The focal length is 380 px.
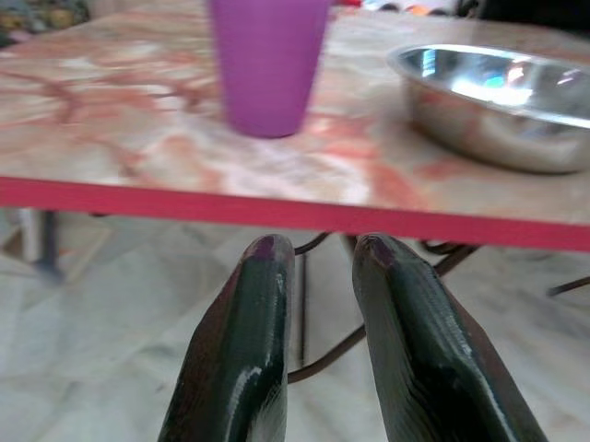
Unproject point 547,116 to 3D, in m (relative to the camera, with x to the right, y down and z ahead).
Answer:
(0.131, -0.054, 0.197)

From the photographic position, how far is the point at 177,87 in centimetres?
30.4

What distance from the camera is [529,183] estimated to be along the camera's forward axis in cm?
21.8

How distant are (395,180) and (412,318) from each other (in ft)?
0.507

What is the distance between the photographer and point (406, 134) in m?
0.263

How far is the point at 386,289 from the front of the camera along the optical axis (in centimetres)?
7.2

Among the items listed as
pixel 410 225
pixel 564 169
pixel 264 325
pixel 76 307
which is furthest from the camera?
pixel 76 307

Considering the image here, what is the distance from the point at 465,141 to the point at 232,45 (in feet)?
0.491

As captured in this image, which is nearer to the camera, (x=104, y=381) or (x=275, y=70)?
(x=275, y=70)

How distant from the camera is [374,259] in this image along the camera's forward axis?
0.082 metres

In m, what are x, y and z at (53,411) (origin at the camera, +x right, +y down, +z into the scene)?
(-0.529, 0.413, 0.798)

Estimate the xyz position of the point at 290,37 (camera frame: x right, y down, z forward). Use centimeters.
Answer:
(-0.5, -10.0, 20.5)

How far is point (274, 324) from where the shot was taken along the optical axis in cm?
6.1

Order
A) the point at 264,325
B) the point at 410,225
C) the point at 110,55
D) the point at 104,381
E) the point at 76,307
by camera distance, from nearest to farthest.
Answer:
the point at 264,325 < the point at 410,225 < the point at 110,55 < the point at 104,381 < the point at 76,307

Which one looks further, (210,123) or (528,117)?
(210,123)

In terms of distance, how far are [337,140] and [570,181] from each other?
0.143 metres

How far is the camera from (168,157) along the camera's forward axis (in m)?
0.209

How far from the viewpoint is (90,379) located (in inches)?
33.50

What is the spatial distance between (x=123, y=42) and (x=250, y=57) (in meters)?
0.282

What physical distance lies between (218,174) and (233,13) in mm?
84

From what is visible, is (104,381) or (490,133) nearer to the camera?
(490,133)

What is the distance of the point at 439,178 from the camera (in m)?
0.215

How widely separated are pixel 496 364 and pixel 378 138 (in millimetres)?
210
